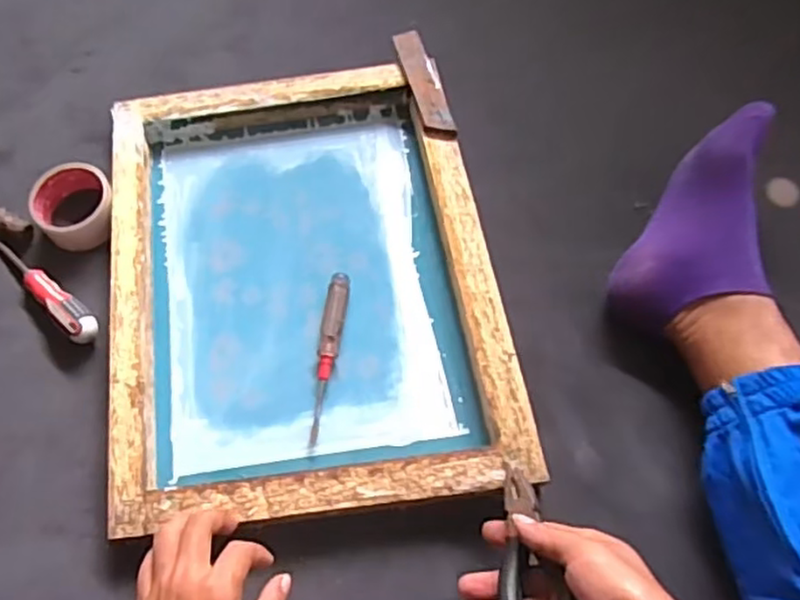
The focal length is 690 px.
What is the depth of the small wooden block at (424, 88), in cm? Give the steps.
Opposite edges: (405, 32), (445, 134)
Physical span parallel to the image plane ~ 12.5 cm
Span in pixels = sqrt((445 - 405)**2 + (134 - 32)**2) = 110 px
Distance from the camera = focal length * physical span / span in pixels = 690 * 12.5 / 110 = 78.4 cm
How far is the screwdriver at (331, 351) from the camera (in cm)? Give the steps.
Opposite edges: (342, 272), (309, 448)
Physical span parallel to the image plane ~ 17.5 cm
Span in pixels = sqrt((342 - 309)**2 + (448 - 272)**2) = 179 px
Distance from the camera = focal length * physical span / span in pixels = 690 * 17.5 / 179 = 67.5 cm
